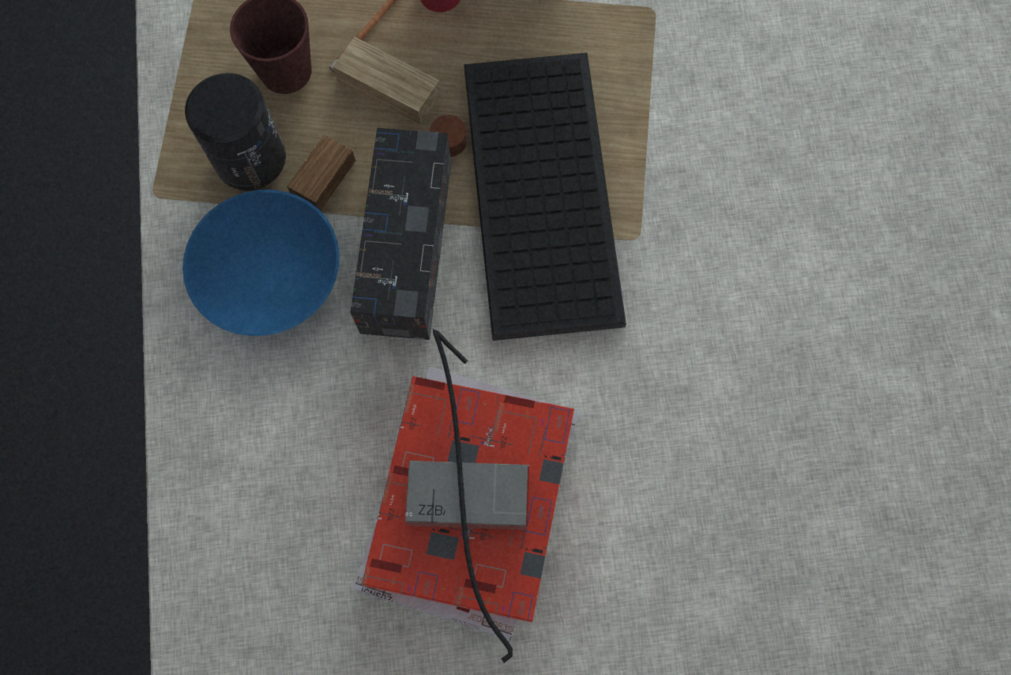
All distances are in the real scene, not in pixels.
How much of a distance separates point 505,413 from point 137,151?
130.1cm

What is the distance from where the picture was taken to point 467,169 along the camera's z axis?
3.647 feet

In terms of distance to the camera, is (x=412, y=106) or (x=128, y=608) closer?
(x=412, y=106)

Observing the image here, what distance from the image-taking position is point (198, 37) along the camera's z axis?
3.810 feet

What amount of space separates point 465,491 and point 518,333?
17.8 centimetres

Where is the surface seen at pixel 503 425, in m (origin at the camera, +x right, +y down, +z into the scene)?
(-0.002, 0.080, 0.985)

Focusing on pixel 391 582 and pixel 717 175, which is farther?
pixel 717 175

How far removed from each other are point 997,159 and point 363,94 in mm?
657

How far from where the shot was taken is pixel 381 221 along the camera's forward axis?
3.357 ft

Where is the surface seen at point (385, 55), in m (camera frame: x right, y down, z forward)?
(-0.124, -0.291, 1.122)

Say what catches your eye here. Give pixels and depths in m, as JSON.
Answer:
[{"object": "cylinder", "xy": [452, 132], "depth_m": 1.100}]

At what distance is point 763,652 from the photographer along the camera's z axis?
968 mm

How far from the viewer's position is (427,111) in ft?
3.698

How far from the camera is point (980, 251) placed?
1.080 m

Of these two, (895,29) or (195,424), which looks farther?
(895,29)

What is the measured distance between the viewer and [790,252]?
42.59 inches

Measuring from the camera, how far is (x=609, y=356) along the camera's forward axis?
1.051 metres

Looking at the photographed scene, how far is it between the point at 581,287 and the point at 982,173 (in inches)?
17.00
